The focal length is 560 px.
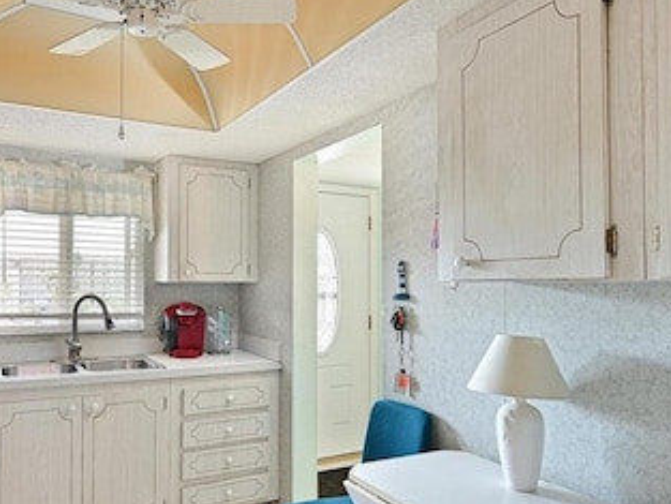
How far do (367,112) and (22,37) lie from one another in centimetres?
163

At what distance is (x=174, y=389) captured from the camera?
10.1 feet

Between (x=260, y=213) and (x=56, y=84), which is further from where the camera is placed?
(x=260, y=213)

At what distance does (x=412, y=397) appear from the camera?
2.52 m

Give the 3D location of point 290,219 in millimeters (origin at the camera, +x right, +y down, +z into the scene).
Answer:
(-293, -188, 3425)

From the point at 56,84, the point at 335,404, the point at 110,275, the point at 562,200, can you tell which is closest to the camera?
the point at 562,200

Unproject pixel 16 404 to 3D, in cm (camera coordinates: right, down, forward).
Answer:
(-160, 76, 262)

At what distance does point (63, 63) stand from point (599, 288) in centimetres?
250

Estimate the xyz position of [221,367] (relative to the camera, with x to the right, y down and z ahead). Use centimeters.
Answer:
(-68, 69, 322)

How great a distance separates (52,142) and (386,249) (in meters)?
2.06

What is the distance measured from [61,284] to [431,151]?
238 centimetres

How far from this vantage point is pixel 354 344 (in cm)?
453

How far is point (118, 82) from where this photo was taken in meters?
2.77

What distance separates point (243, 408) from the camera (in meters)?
3.28

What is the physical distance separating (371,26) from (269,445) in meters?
2.47

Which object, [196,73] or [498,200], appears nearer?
[498,200]

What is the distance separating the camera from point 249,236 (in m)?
3.73

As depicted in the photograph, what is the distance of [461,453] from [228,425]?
1.60 m

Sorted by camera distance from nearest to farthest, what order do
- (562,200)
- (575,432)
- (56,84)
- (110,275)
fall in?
1. (562,200)
2. (575,432)
3. (56,84)
4. (110,275)

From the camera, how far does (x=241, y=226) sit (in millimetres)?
3702

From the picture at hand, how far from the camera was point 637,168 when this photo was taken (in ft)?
4.66

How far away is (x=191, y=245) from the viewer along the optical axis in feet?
11.5

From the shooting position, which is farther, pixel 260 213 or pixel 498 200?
pixel 260 213
